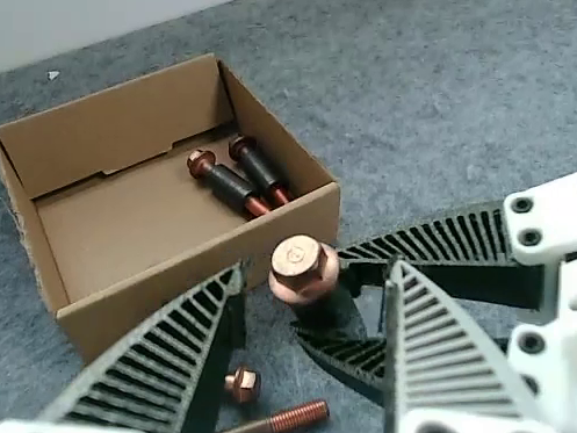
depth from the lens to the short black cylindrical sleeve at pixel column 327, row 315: about 15.1 cm
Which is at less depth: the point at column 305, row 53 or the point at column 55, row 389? the point at column 55, row 389
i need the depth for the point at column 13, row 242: about 32.4 cm
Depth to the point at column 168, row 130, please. about 35.9 cm
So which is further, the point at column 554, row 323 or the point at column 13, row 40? the point at column 13, row 40
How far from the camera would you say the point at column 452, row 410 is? about 8.7 cm
